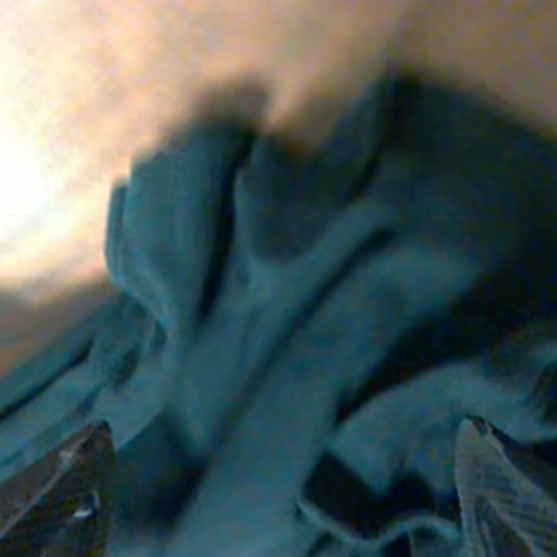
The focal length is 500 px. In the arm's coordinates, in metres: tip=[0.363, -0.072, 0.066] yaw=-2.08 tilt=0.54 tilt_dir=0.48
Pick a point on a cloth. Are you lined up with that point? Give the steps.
Cloth: pixel (415, 280)
Where the gripper would land: (391, 351)
Error right in the image ≈ 0.007 m
Error up in the image ≈ 0.024 m
Image right, in the arm's axes = (cos(yaw), sin(yaw)) = (cos(-2.08), sin(-2.08)) = (-0.487, -0.873)
Image up, in the arm's axes = (-sin(yaw), cos(yaw)) = (0.873, -0.487)
Move = error right × image right + error up × image up = 0.007 × (-0.487, -0.873) + 0.024 × (0.873, -0.487) = (0.018, -0.018) m
Target = tip + move = (0.363, -0.072) + (0.018, -0.018) = (0.381, -0.090) m
Distance to move = √(0.018² + (-0.018)²) = 0.025 m
Lined up (within 0.02 m)? 0.025 ≥ 0.02, so no
